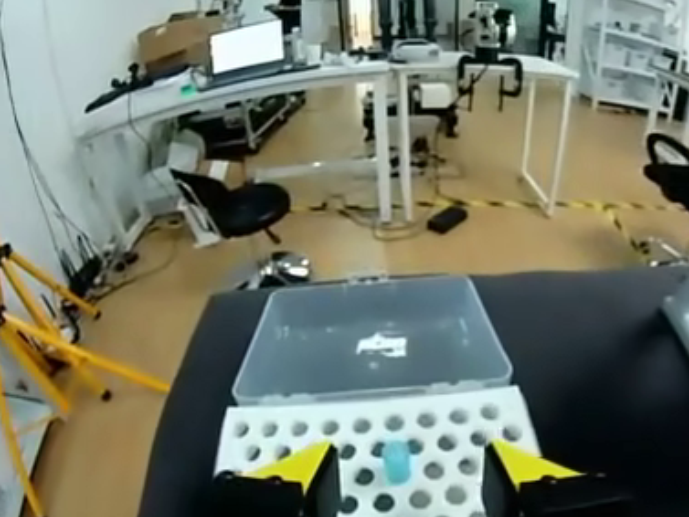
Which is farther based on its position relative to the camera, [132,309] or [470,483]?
[132,309]

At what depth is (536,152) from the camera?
241.1 centimetres

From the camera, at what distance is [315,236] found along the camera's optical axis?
1836 millimetres

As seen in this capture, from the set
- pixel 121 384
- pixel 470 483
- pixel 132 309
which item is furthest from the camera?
pixel 132 309

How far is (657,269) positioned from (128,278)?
6.915 ft

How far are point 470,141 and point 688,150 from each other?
1811 millimetres

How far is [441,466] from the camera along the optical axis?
4.96 inches

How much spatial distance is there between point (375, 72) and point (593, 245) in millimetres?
1226

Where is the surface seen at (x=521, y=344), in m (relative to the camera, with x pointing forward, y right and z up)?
(0.242, 0.121, -0.058)

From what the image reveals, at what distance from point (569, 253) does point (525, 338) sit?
4.999ft

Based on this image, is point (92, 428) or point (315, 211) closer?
point (92, 428)

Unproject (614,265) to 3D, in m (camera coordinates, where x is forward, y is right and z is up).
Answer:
(1.399, 1.168, -0.005)

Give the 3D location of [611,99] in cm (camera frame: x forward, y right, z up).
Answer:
(336.6, 288.5, 192.1)

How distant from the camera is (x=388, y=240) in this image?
1730 millimetres

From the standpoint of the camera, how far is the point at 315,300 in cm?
25.9

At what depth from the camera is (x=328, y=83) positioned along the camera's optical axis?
1406 mm

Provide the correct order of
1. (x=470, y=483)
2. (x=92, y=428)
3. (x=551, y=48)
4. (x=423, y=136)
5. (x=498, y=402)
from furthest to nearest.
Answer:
1. (x=551, y=48)
2. (x=423, y=136)
3. (x=92, y=428)
4. (x=498, y=402)
5. (x=470, y=483)

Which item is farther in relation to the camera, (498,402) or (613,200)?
(613,200)

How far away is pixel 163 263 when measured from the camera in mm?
1866

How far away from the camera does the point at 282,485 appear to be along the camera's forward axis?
0.308ft

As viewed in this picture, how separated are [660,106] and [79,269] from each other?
570.8 cm

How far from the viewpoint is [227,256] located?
5.988 ft

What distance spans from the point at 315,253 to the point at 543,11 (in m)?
5.03
